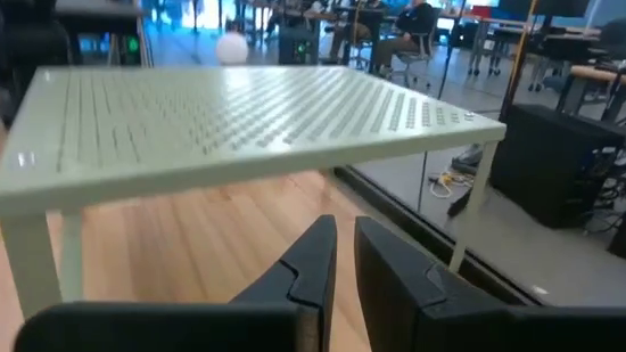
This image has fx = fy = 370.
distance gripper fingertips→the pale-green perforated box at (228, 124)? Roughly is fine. 6 inches.
